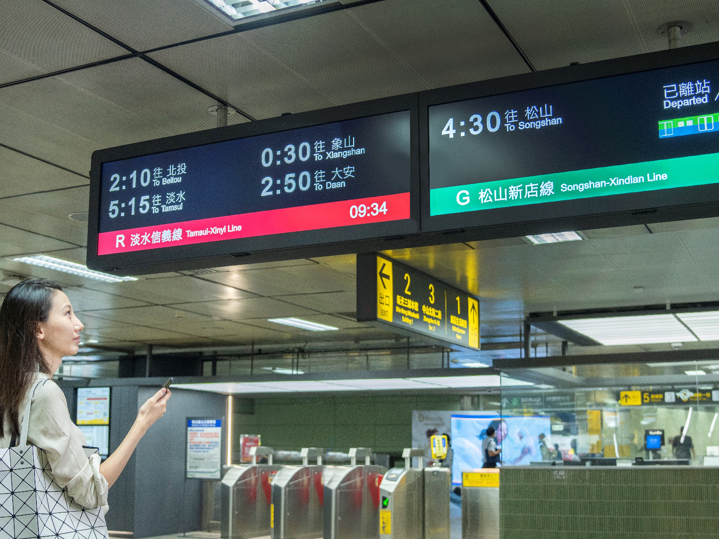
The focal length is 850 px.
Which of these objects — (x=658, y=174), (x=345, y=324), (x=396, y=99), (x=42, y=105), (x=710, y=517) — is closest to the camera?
(x=658, y=174)

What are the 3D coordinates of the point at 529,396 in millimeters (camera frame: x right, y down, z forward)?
(1768, 1319, 8718)

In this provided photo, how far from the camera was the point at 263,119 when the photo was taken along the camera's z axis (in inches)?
154

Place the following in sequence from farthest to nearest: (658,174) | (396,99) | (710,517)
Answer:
(710,517)
(396,99)
(658,174)

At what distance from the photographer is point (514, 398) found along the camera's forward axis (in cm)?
874

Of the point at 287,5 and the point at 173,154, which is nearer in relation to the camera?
the point at 287,5

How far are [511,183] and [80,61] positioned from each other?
1.96m

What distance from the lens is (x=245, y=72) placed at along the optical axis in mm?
3881

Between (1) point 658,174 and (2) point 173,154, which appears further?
(2) point 173,154

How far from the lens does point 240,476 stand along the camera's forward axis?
1260cm

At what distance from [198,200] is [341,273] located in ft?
13.1

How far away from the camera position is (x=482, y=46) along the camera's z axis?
3584 millimetres

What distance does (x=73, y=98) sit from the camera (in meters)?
4.20

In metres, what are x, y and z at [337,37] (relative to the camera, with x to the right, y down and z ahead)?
(-0.09, -0.95, 3.52)

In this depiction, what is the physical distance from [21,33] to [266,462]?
457 inches

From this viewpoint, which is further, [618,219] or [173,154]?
[173,154]

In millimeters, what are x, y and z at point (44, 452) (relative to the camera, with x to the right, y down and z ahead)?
(-639, 374, 1772)

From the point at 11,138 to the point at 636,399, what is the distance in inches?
245

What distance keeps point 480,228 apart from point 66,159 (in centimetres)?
284

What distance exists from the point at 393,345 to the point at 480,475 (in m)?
2.98

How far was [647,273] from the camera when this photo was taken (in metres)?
7.52

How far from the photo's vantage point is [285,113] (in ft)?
13.5

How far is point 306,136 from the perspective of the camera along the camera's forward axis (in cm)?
368
